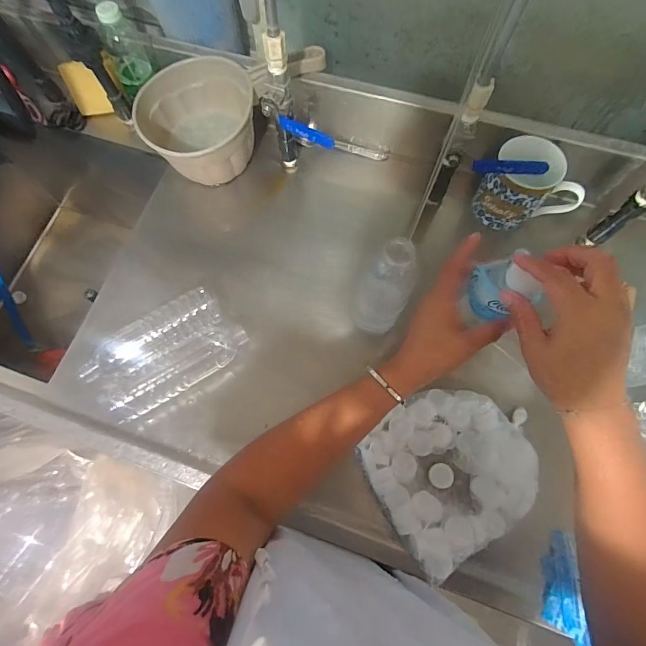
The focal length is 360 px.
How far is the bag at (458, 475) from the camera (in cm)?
46.7
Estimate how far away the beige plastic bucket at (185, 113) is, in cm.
58.7
